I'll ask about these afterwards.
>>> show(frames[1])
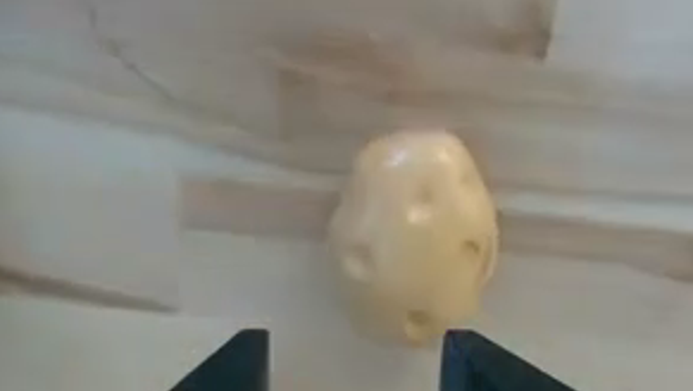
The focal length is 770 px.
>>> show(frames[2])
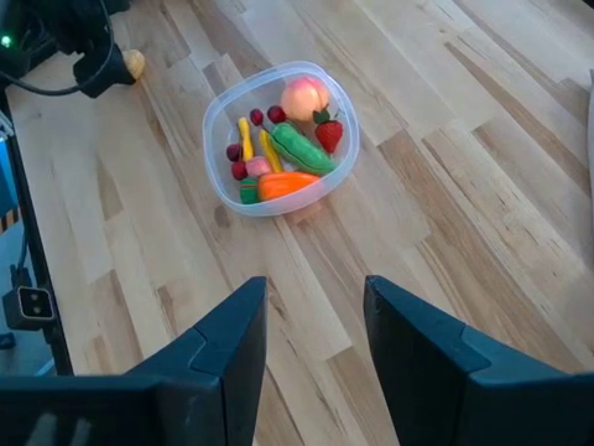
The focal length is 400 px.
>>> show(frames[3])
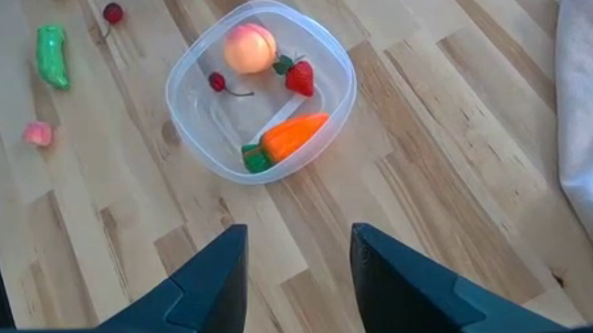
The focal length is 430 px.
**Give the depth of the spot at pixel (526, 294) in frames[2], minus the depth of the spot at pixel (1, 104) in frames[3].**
-131 millimeters

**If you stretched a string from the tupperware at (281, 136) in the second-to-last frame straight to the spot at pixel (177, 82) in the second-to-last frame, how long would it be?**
229 millimeters

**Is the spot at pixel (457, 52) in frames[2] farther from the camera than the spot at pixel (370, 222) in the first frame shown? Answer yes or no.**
Yes

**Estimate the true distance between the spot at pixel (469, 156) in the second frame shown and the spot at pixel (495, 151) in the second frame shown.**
26 millimeters

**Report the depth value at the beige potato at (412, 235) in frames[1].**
193 millimeters

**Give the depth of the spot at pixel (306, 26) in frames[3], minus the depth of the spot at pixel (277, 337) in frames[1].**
235 millimeters

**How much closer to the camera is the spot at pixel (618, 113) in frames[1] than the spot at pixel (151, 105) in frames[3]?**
260 millimeters

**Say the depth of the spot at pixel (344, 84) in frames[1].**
217 millimeters

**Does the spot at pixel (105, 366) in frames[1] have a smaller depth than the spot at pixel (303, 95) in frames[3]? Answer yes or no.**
Yes

